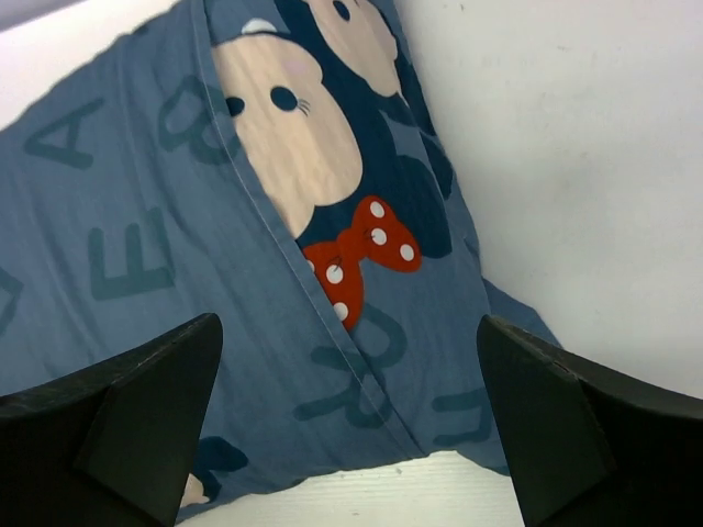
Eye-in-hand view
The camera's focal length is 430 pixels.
Is it the surface at (511, 65) or the surface at (643, 329) that's farther from the camera? The surface at (511, 65)
What is the distance between the surface at (472, 52) and the surface at (691, 260), measured point to point? In inches, please. Roughly is fine. 10 in
Is the surface at (468, 149) in excess of 36 in from the lens? Answer yes or no. No
I'm wondering how far the surface at (566, 417) is from the surface at (511, 65). In inches, please. Roughly is fine. 16 in
Is the camera closer to the surface at (691, 260) than to the surface at (472, 52)? Answer yes or no. Yes
quick check: the surface at (617, 182) or the surface at (566, 417) closer to cam? The surface at (566, 417)
The surface at (643, 329) from the surface at (617, 182), distance? In inches, please. Roughly is fine. 5 in
